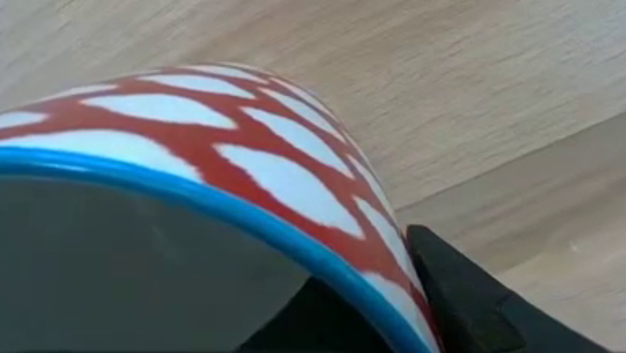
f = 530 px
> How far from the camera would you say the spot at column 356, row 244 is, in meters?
0.068 m
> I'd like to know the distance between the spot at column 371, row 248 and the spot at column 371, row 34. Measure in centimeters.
8.0 cm
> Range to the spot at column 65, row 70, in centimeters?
15.3 cm
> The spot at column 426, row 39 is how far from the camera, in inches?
5.3 in
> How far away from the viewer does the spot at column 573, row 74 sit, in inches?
5.2 in
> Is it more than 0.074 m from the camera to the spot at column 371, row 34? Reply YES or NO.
YES
